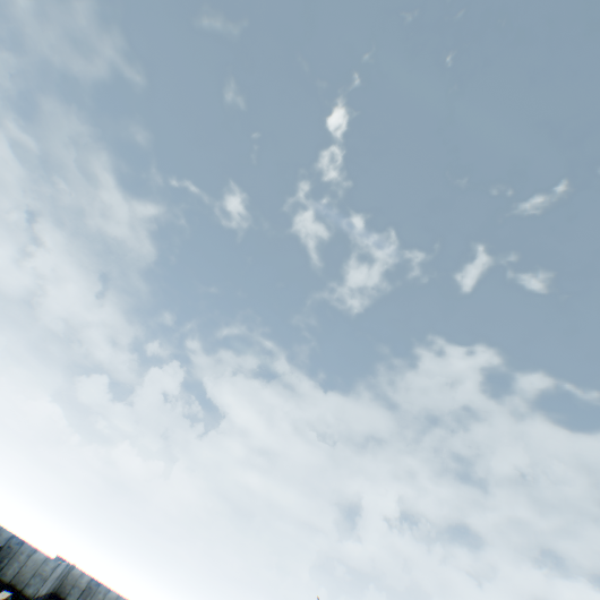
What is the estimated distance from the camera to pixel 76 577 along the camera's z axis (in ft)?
135

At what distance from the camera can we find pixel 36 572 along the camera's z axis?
104 feet

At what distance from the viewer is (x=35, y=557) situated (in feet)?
106

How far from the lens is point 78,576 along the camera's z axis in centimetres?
4130

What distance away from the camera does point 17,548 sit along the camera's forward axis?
32094 mm

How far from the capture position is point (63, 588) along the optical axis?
40.4 metres

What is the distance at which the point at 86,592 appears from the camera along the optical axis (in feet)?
134

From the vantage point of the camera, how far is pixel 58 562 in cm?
3252

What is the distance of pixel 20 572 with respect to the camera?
31.3 m
